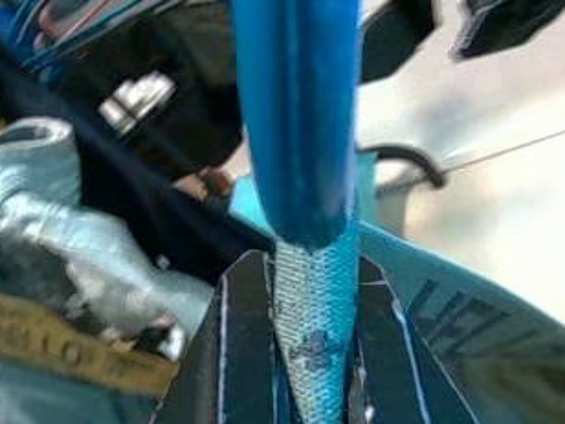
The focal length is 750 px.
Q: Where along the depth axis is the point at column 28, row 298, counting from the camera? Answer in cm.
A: Roughly 58.3 centimetres.
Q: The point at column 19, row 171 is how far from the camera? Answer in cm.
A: That's 55.7 centimetres.
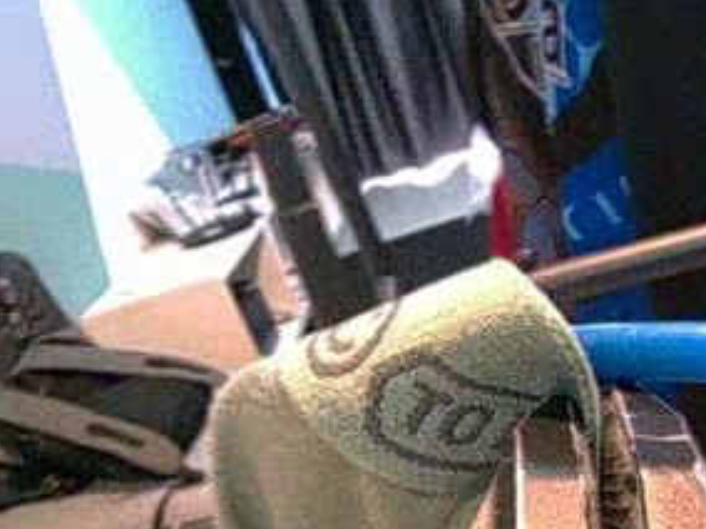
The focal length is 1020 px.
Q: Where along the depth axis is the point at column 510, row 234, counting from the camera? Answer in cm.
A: Roughly 68.2 centimetres.
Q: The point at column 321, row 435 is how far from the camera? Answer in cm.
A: That's 11.8 centimetres.
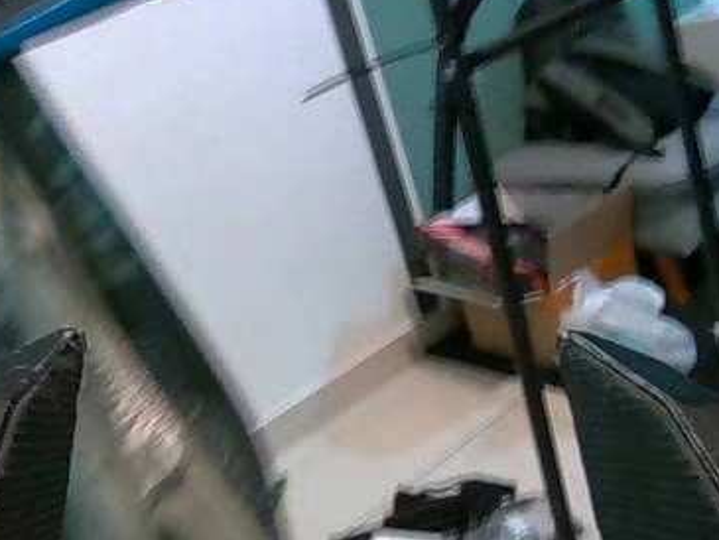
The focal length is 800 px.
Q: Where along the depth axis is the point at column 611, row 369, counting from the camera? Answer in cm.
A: Roughly 10.5 centimetres.
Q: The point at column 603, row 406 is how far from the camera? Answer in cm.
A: That's 10.5 centimetres.
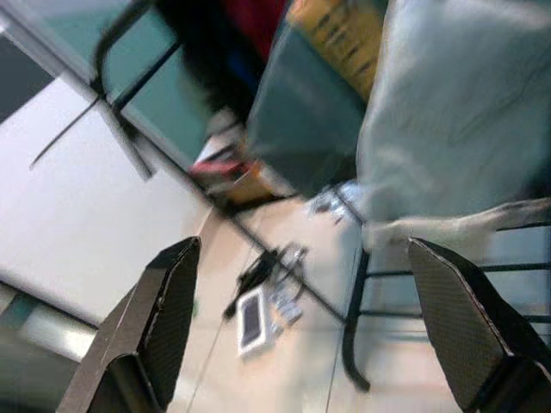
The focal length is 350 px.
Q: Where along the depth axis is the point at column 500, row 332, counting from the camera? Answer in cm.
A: Roughly 7.0 centimetres.
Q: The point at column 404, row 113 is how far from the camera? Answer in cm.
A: That's 21.6 centimetres.
